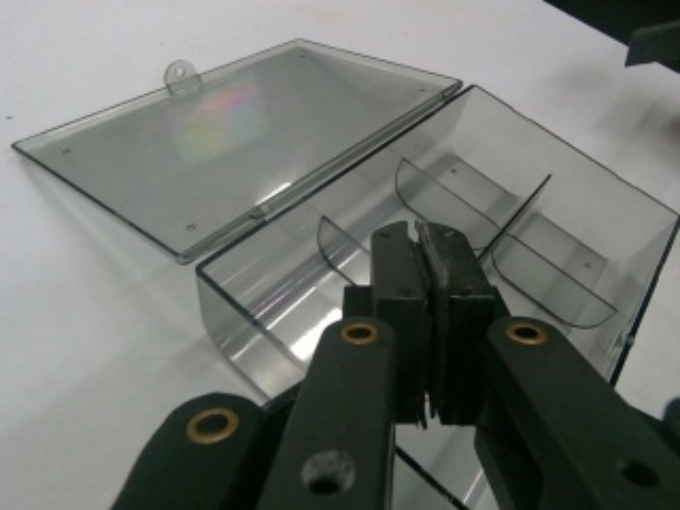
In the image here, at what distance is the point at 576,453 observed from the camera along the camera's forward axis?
48mm

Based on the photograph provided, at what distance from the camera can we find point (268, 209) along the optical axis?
0.526ft

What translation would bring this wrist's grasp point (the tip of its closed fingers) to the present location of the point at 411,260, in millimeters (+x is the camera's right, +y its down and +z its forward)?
(-2, -5, -18)

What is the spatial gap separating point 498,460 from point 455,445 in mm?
102

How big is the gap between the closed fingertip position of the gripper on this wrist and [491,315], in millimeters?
35

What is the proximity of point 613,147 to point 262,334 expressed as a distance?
0.982ft

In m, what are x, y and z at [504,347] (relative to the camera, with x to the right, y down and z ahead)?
(0.025, 0.014, 0.068)

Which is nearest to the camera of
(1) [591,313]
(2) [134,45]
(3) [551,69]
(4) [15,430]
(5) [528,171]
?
(4) [15,430]

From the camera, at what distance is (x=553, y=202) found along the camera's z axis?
246mm

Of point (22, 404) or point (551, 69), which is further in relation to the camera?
point (551, 69)

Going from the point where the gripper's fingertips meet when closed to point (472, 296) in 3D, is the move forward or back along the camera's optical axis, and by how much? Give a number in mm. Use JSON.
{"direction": "back", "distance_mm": 35}

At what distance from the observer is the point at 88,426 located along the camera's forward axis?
0.150 meters

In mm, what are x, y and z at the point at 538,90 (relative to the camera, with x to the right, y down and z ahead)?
(153, -127, 344)

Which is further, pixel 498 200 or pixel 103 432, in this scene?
pixel 498 200

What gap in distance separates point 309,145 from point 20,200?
0.133m

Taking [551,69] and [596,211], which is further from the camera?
[551,69]

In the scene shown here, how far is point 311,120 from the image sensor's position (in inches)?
10.39

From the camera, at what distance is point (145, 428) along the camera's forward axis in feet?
0.501

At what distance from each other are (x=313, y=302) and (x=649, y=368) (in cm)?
15.8

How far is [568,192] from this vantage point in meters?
0.236

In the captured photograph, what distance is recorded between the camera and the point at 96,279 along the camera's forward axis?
0.181m

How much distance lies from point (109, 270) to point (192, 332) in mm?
43

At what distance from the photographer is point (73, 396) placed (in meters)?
0.155

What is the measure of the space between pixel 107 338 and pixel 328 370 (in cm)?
13.3

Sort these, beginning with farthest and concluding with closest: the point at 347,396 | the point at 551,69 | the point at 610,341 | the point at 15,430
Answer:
the point at 551,69, the point at 610,341, the point at 15,430, the point at 347,396

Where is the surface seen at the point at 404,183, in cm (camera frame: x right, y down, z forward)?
(3.5, -3.8, 24.7)

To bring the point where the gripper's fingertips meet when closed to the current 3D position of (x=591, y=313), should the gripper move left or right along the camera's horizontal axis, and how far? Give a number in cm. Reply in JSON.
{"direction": "right", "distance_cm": 10.5}
